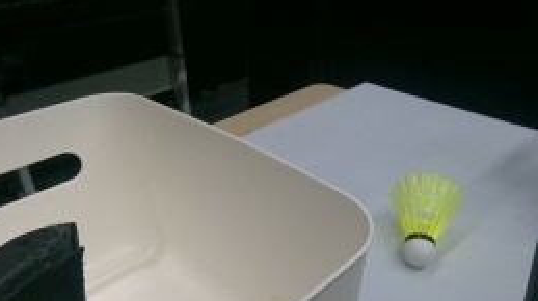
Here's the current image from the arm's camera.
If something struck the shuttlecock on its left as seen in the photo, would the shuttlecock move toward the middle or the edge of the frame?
the edge
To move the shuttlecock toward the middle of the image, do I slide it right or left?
left
